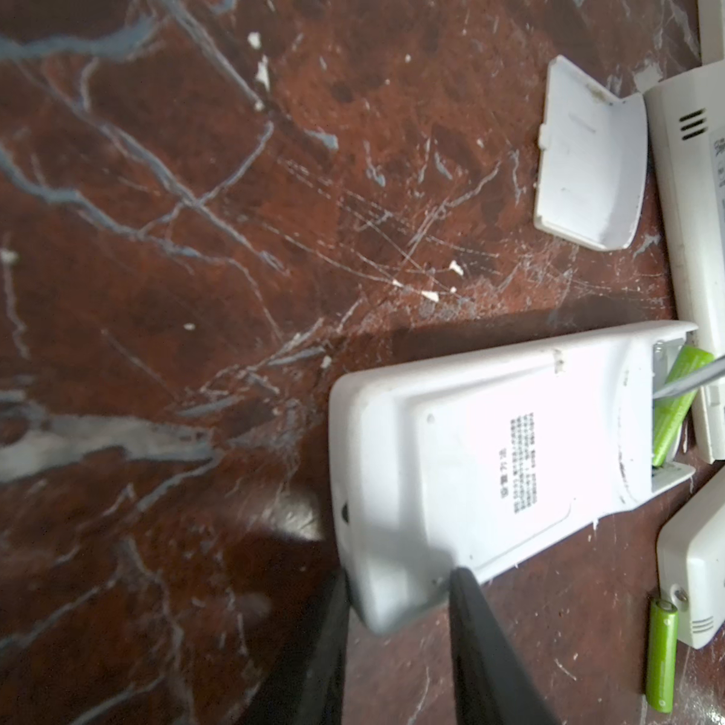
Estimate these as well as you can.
| the loose white cover near (591, 157) relative to gripper | 6.7 cm to the right, 8.4 cm up and 8.9 cm forward. |
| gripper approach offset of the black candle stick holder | Not in this picture. |
| required TCP move to reach the white remote control near (478, 452) | 2.0 cm to the right, 2.8 cm up and 1.4 cm forward. |
